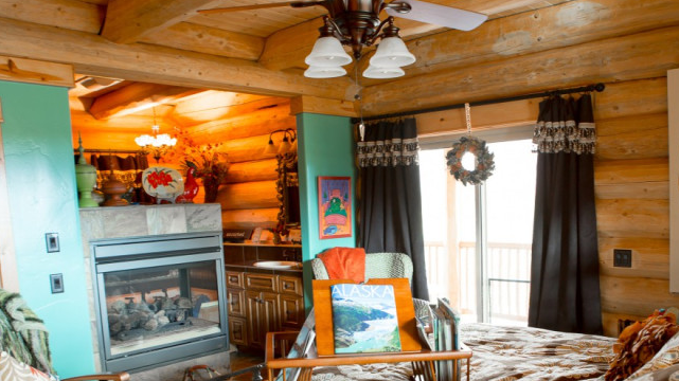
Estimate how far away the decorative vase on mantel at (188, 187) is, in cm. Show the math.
Endpoints: (192, 167), (178, 202)
Actual size ≈ 32.0 cm
Size in the image = √((192 - 178)² + (202 - 167)²) = 38 px
Focal length ≈ 590 px
Distance = focal length · actual size / size in the image = 590 · 32.0 / 38 = 496.8 cm
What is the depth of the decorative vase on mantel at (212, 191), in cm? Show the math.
Endpoints: (210, 176), (212, 203)
Actual size ≈ 29.9 cm
Size in the image = √((212 - 210)² + (203 - 176)²) = 27 px
Distance = focal length · actual size / size in the image = 590 · 29.9 / 27 = 653.4 cm
